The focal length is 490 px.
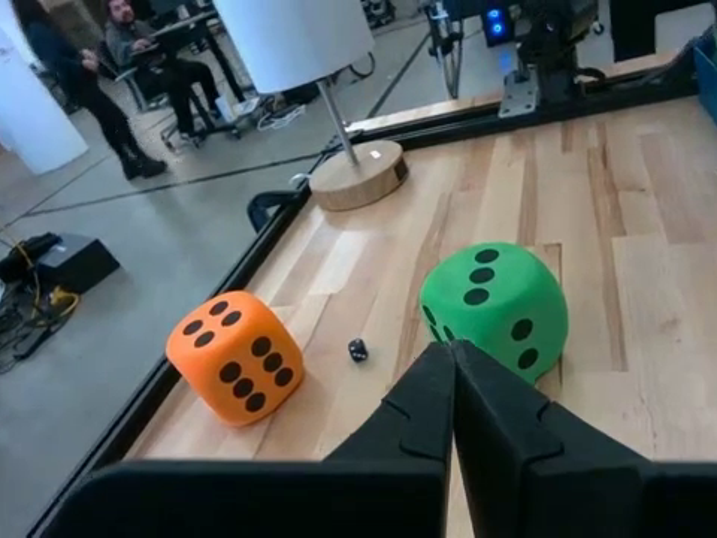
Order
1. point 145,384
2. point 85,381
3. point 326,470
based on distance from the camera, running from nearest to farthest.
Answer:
point 326,470
point 145,384
point 85,381

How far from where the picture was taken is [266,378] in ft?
1.29

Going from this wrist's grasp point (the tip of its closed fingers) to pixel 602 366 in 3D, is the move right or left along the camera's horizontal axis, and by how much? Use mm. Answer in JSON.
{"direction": "right", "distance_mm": 149}

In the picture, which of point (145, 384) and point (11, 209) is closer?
point (145, 384)

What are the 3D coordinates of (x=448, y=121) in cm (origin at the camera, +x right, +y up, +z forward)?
(14.4, 23.2, 75.5)

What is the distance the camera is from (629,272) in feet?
1.24

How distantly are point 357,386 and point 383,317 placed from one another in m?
0.08

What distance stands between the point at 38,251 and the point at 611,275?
3.60 meters

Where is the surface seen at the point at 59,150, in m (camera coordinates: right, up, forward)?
(-3.313, 1.323, 5.728)

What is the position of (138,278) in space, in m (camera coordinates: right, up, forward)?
(-1.287, -0.058, 2.989)

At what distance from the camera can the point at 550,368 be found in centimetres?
33.5

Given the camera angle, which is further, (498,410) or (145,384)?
(145,384)

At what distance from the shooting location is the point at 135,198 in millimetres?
4228

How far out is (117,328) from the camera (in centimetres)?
260.0

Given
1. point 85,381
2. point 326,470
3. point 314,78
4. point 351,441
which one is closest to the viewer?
point 326,470

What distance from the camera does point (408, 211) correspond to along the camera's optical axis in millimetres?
593

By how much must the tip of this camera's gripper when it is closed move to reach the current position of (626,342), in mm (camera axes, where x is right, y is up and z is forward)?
(170, -33, 219)

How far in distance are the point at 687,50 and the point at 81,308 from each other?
3.13 m

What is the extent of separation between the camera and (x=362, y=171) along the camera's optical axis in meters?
0.66

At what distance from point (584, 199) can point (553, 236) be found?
0.216 ft

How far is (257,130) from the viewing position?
4.58 m

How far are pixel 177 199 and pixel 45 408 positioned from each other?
1956mm

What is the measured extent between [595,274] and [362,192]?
13.06 inches

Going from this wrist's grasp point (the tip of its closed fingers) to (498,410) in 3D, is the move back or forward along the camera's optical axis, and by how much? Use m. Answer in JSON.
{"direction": "back", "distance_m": 0.037}

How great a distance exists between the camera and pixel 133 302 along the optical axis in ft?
9.06

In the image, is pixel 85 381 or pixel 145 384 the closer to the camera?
pixel 145 384

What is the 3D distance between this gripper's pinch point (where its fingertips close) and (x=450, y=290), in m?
0.22
